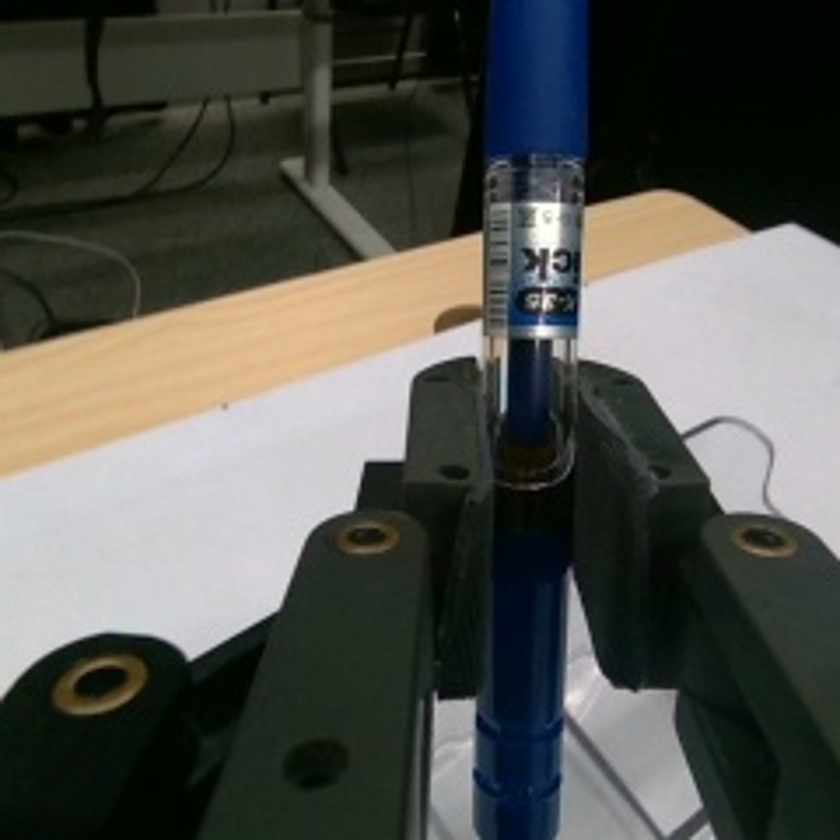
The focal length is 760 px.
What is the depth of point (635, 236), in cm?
50.1
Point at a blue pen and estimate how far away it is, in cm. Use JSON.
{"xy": [526, 722], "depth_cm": 10.6}
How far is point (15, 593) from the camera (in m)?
0.235
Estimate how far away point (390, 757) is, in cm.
5.0
